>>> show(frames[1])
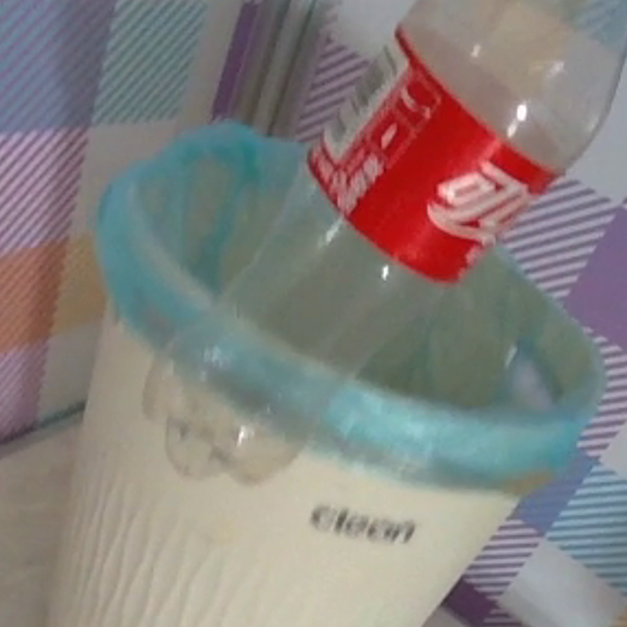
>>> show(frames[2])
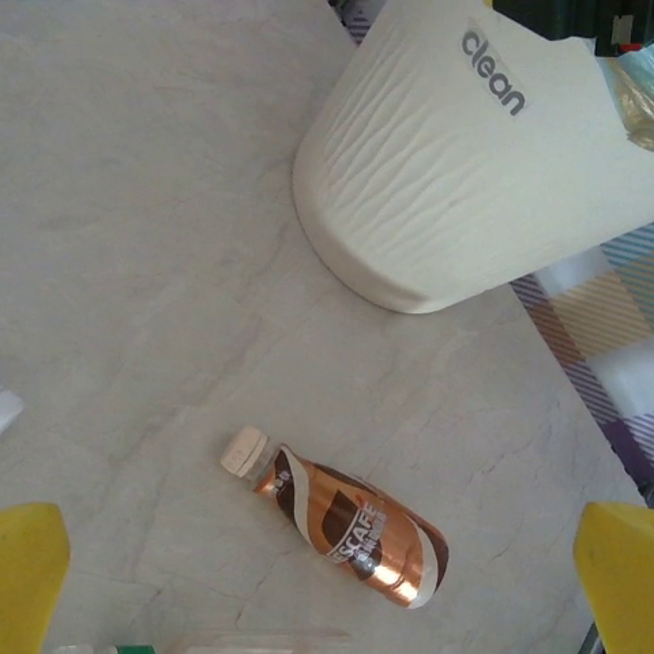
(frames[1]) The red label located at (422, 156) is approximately 5.8 cm in width.
